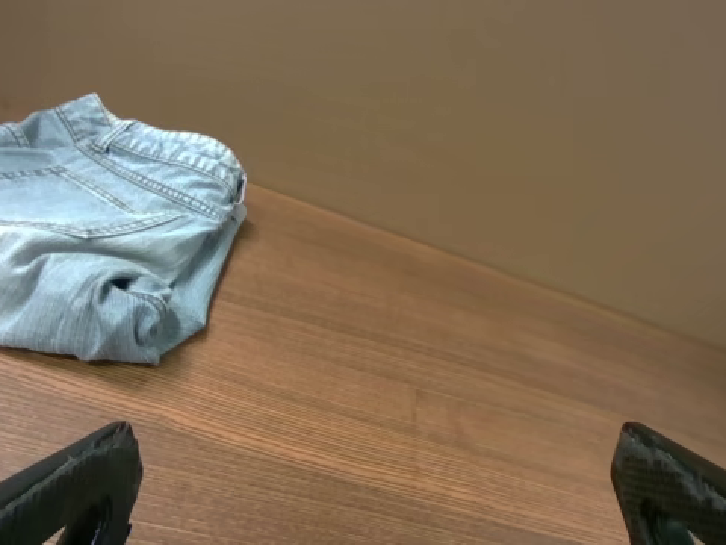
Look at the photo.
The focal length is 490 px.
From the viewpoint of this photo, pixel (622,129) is twenty-one inches away.
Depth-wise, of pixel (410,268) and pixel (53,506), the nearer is pixel (53,506).
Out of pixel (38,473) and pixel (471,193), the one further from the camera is pixel (471,193).
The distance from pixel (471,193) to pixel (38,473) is twenty-three inches.
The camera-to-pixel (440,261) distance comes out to twenty-four inches.
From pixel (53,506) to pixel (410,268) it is twenty inches.
